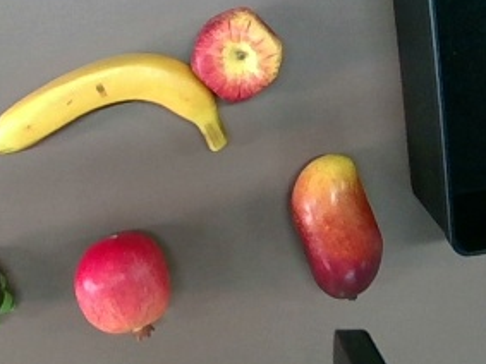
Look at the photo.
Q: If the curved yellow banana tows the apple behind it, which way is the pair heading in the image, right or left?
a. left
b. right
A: a
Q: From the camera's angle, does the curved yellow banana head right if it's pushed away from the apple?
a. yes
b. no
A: b
